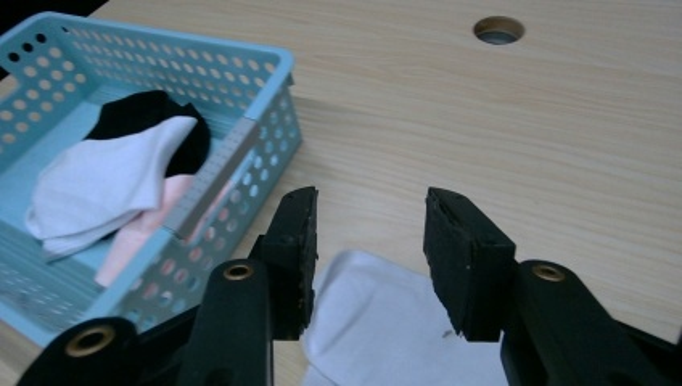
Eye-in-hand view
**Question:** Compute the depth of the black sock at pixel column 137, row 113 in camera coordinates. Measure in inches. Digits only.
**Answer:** 13.1

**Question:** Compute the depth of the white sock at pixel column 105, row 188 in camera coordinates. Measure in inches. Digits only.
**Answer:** 10.6

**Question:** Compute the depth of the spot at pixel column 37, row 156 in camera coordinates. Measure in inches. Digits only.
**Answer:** 13.4

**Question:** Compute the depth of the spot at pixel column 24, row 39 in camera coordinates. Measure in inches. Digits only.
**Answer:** 12.8

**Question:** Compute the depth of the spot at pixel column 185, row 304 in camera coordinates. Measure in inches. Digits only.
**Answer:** 8.7

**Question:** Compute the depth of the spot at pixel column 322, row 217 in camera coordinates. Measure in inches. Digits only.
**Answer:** 10.3

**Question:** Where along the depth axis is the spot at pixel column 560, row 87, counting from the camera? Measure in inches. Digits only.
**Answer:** 11.8

